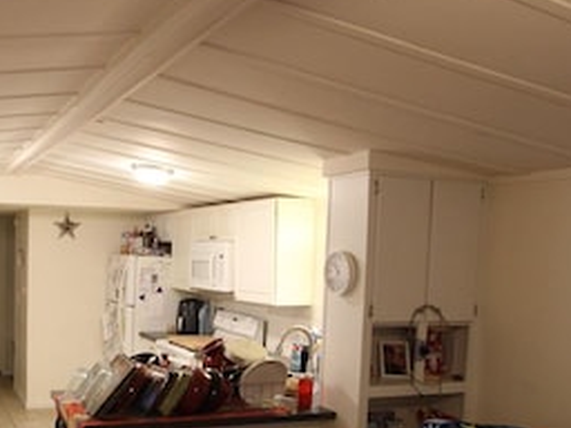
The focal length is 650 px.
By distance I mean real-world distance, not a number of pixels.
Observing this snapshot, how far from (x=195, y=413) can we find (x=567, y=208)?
199 centimetres

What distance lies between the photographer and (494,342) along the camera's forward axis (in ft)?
12.3

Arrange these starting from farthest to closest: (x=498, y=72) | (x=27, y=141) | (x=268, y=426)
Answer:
(x=27, y=141) > (x=268, y=426) > (x=498, y=72)

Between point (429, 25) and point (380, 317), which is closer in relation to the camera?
point (429, 25)

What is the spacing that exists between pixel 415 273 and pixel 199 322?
2.97 metres

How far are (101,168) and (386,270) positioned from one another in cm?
260

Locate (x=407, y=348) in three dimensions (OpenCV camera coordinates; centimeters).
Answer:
(61, 73, 367)

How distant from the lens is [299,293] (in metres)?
4.79

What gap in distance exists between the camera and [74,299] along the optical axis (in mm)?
6601

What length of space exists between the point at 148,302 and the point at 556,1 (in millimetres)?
4894

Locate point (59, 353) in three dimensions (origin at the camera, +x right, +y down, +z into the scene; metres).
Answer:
(-2.36, 1.46, 6.47)

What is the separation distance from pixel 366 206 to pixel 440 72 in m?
1.16

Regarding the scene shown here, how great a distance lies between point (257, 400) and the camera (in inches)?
137

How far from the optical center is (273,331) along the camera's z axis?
528 centimetres

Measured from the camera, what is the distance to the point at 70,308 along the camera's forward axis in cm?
657

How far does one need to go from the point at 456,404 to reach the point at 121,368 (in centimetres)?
188

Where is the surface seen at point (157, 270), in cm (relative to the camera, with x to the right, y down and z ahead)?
(-124, 55, 621)

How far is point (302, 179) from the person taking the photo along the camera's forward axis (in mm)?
4286

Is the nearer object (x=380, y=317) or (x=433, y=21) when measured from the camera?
(x=433, y=21)

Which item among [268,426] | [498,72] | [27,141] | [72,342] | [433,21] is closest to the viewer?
[433,21]

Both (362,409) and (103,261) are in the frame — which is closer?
(362,409)

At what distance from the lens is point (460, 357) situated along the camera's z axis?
379cm

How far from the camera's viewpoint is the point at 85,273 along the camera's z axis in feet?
21.9
